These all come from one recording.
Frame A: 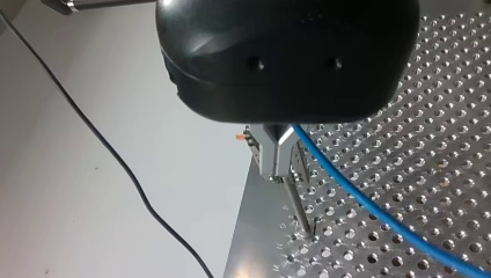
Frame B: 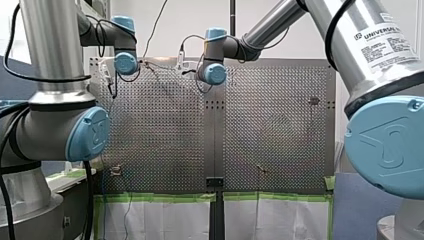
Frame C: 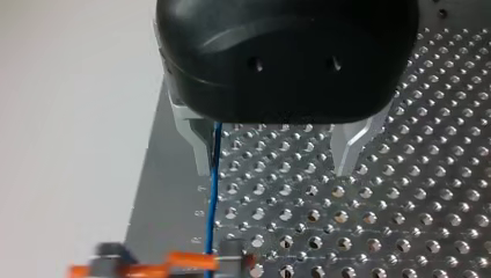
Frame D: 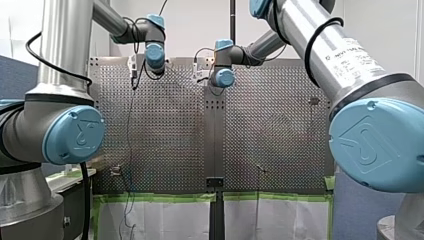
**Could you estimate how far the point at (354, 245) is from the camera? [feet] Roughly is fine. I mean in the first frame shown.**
1 foot.

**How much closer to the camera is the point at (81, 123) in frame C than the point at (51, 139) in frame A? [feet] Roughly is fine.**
4 feet.

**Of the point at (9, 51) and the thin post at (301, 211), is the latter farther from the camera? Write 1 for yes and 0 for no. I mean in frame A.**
0

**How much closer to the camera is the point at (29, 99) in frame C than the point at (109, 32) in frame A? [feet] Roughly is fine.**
5 feet.

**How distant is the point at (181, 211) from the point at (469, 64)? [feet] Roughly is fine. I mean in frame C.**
1 foot.

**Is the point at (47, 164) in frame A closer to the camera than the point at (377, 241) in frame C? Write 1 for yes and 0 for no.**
0

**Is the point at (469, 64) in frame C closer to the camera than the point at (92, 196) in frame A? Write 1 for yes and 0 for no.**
1

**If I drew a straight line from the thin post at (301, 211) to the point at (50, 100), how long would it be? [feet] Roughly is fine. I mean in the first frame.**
6 feet.

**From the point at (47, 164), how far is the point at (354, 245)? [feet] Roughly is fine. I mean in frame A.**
5 feet.

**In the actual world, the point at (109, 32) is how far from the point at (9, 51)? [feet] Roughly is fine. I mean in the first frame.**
2 feet.

